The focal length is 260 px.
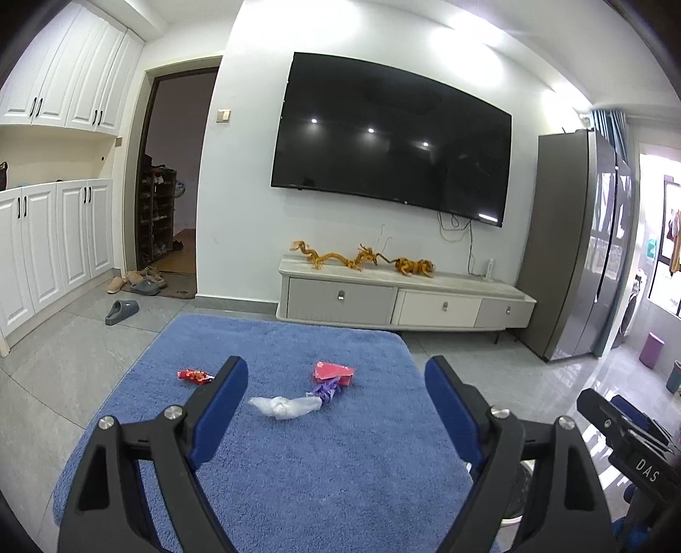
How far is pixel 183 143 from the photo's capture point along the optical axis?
2288mm

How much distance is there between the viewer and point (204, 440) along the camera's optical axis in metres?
0.068

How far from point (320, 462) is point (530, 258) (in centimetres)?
214.9

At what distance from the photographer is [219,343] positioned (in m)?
0.530

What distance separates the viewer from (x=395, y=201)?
4.826ft

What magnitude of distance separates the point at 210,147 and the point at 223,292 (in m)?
0.944

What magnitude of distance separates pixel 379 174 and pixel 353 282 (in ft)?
2.142

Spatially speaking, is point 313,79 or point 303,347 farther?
point 313,79

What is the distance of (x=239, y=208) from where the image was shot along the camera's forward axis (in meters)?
1.453

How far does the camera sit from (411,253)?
1.650 meters

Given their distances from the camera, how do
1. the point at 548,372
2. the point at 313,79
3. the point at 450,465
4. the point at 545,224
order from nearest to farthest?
the point at 450,465, the point at 313,79, the point at 548,372, the point at 545,224

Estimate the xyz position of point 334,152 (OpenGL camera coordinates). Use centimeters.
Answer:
(-1.1, 76.0, -133.2)

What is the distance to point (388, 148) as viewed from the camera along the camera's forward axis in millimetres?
1350

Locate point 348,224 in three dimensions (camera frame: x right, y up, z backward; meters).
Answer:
(0.071, 0.379, -1.548)

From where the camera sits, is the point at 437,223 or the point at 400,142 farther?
the point at 437,223

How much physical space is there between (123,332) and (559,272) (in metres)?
2.883

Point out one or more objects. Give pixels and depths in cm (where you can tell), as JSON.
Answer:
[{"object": "large TV", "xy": [392, 138], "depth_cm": 133.0}, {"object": "blue cloth-covered table", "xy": [323, 459], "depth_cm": 30.7}, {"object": "red wrapper", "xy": [194, 376], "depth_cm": 39.1}, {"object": "tall grey cabinet", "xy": [583, 264]}, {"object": "purple wrapper", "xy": [325, 389], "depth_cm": 40.4}, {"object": "grey TV cabinet", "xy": [404, 300], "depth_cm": 144.3}]

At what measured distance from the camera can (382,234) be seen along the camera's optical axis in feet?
5.215
